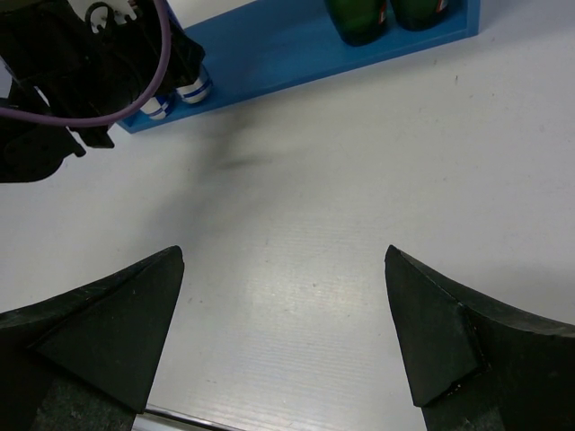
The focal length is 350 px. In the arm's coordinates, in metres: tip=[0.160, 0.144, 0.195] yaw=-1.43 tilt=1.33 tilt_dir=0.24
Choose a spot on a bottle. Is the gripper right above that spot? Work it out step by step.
Bottle: at (358, 20)
Spot straight below the gripper: (374, 320)
Offset right in the picture ≈ 0.019 m (as if seen from straight overhead; perspective puts the point's pixel left of the landing spot)
Offset up in the picture ≈ 0.330 m
Picture right, in the arm's axes = (cos(yaw), sin(yaw)) = (cos(-1.43), sin(-1.43)) = (0.140, -0.990)
Picture up, in the arm's axes = (-sin(yaw), cos(yaw)) = (0.990, 0.140)
Move = offset right × picture right + offset up × picture up = 0.019 × (0.140, -0.990) + 0.330 × (0.990, 0.140) = (0.329, 0.027) m
New position = tip + move = (0.160, 0.144) + (0.329, 0.027) = (0.489, 0.171) m
Length of the move = √(0.329² + 0.027²) = 0.330 m
Lined up (within 0.02 m)? 0.330 ≥ 0.02, so no
